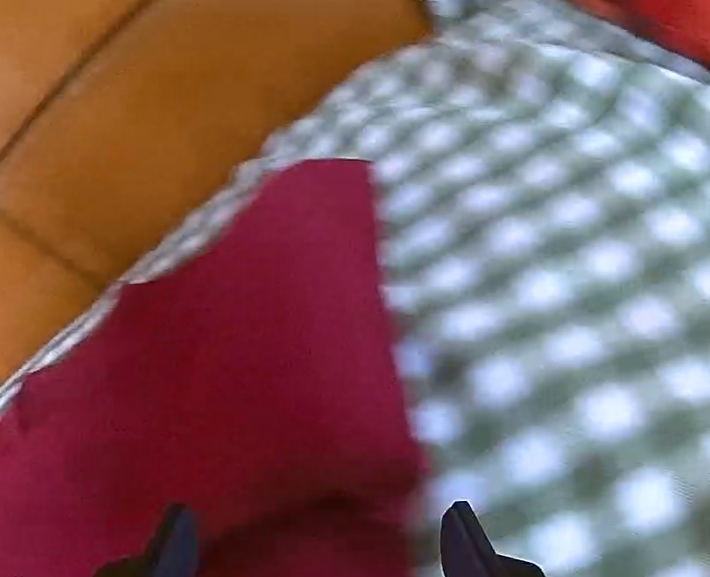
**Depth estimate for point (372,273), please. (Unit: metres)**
0.217 m.

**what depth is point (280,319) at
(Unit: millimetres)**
216 mm.

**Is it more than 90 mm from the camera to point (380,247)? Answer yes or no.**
Yes.

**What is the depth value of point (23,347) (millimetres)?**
485 mm.

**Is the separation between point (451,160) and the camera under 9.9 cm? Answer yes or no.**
No.

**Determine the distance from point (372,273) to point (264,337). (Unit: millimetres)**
49 mm.

